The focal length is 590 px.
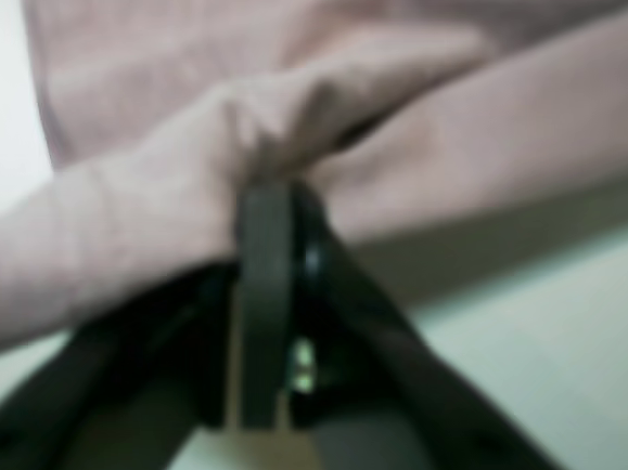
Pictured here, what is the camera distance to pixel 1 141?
0.179m

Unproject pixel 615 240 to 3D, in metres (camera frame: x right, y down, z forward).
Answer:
(0.093, 0.002, 0.196)

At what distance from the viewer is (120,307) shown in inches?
3.46

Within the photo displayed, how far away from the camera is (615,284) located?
195mm

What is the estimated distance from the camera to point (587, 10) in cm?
18.4

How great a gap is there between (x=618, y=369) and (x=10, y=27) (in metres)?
0.221

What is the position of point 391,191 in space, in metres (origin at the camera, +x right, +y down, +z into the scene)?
(0.019, -0.011, 0.157)

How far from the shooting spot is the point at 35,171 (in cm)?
17.9

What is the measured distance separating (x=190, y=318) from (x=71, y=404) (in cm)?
2.8

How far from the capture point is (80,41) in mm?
168

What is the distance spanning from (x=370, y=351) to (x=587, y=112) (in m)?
0.126

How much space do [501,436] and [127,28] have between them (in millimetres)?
153

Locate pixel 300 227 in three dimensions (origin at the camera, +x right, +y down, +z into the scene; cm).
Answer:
(-0.3, -0.1, 10.4)

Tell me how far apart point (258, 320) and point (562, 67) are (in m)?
0.125

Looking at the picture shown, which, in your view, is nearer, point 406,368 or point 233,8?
point 406,368

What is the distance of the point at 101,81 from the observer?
0.164 metres

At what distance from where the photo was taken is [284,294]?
9.4 centimetres

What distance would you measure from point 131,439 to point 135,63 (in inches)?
4.77

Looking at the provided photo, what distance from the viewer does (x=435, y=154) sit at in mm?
162
